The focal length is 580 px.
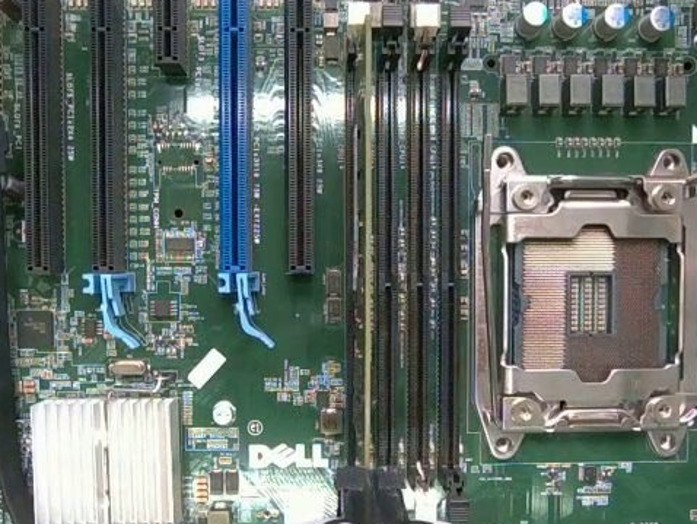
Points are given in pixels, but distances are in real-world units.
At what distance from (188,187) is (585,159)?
131 millimetres

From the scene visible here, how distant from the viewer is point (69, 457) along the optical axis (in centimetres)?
17.1

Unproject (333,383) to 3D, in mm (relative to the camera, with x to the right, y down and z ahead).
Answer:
(-5, 40, 187)

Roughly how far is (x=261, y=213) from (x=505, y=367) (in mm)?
94

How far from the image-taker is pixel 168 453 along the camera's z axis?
176 millimetres

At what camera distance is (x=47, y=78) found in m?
0.181

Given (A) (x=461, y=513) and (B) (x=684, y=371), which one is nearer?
(A) (x=461, y=513)

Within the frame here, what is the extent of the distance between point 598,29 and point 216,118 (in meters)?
0.128

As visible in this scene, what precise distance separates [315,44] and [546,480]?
164 mm

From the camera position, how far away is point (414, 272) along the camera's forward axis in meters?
0.188

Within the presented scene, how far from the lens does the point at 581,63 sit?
0.639ft

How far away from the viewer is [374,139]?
18.9 centimetres

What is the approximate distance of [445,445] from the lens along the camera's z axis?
0.186 meters

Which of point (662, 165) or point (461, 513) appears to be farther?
point (662, 165)

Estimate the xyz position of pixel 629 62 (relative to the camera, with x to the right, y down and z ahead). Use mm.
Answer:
(93, -66, 195)

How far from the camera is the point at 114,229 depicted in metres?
0.181

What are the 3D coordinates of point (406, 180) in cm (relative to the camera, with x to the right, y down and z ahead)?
(1.9, -2.6, 19.0)

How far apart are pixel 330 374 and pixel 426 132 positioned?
85 mm

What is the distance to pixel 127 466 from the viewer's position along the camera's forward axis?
174 mm
